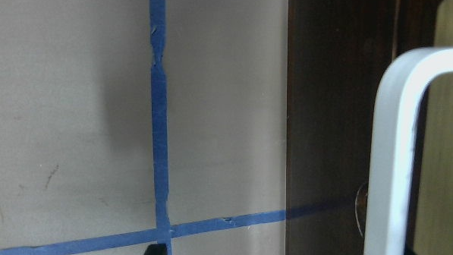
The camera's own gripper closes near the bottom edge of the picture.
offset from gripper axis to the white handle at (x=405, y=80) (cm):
right 4.4, up 7.6
